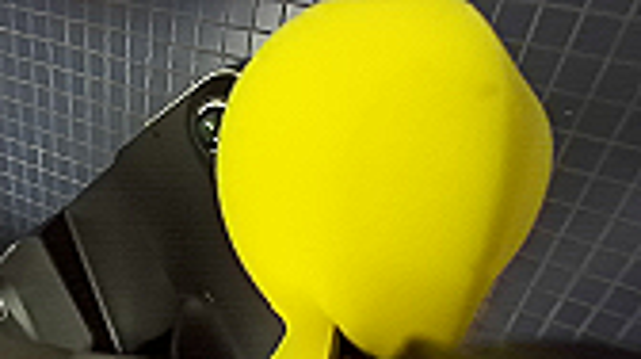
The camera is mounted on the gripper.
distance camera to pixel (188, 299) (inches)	15.2
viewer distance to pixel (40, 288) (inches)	19.2
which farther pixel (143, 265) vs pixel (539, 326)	pixel (539, 326)
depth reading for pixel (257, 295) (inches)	14.0
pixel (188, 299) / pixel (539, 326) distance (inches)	23.4
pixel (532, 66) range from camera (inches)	18.7
